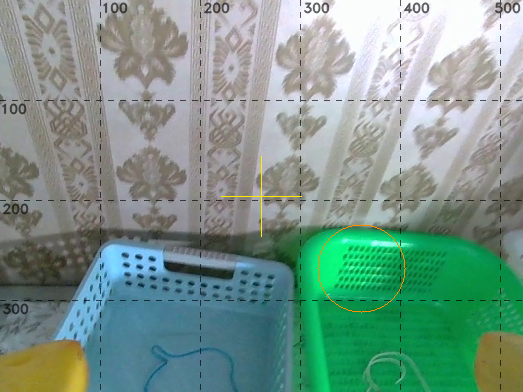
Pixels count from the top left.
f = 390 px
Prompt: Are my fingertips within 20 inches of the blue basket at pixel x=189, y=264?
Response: yes

